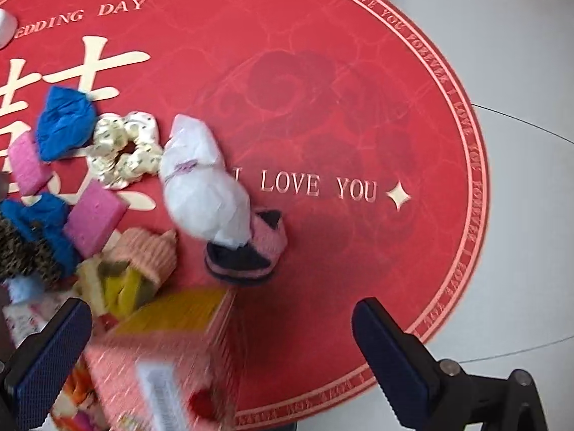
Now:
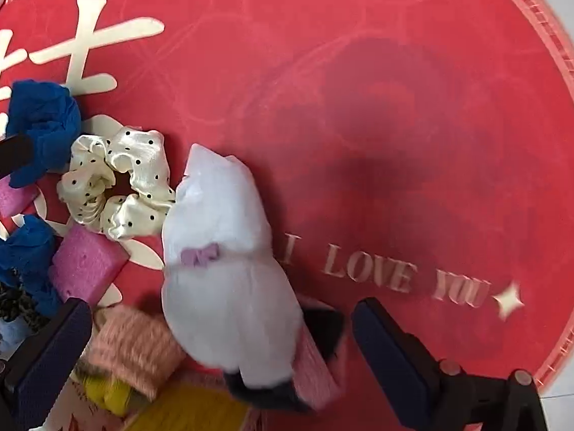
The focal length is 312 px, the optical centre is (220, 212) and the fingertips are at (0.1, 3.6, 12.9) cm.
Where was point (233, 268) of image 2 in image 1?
[206, 171]
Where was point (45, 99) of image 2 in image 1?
[71, 100]
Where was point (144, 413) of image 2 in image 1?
[150, 304]
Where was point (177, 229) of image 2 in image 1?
[171, 157]
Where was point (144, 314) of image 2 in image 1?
[146, 231]
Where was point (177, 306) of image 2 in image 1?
[175, 197]
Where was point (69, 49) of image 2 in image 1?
[80, 72]
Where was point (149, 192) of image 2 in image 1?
[149, 147]
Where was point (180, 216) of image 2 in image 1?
[172, 152]
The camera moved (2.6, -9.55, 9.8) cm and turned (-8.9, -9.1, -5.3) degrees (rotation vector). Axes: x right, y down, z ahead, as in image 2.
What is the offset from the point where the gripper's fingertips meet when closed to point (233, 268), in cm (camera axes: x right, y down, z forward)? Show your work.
Match in image 1: (206, 171)
Lens distortion: small
Without the rotation = (206, 171) rotated by (8.9, 9.1, 5.3) degrees = (262, 121)
Shift in y = 121 - 268 = -147 px
Pixels from centre = 121 - 212 = -91 px
Depth = (focal length * move down - pixels from centre * move ahead) / shift = (312 * (-9.55) - (-91) * 9.8) / (-147) = (-2979.6 - (-891.8)) / (-147) = -2087.8 / (-147) = 14.2 cm
Right of the camera = (x - centre x) * depth / focal length = (233 - 220) * 14.2 / 312 = 0.6 cm
Down from the camera = (y - centre y) * depth / focal length = (268 - 212) * 14.2 / 312 = 2.5 cm
Offset = (right, down, depth) - fingertips = (0.6, 2.5, 14.2) - (0.1, 3.6, 12.9) = (0.5, -1.1, 1.3) cm
Between the fingers? no
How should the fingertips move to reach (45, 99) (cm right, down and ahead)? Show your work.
Match in image 1: (71, 100)
Lens distortion: significant, but it mostly cancels in the depth
Without the rotation = (71, 100) rotated by (8.9, 9.1, 5.3) degrees = (133, 39)
Shift in x = 133 - 45 = 88 px
Pixels from centre = 133 - 220 = -87 px
Depth = (focal length * move right - pixels from centre * move ahead) / shift = (312 * 2.6 - (-87) * 9.8) / 88 = (811.2 - (-852.6)) / 88 = 1663.8 / 88 = 18.9 cm
Right of the camera: about -12.6 cm
Down from the camera: about -8.1 cm
Offset = (right, down, depth) - fingertips = (-12.6, -8.1, 18.9) - (0.1, 3.6, 12.9) = (-12.7, -11.7, 6.0) cm
Between the fingers? no
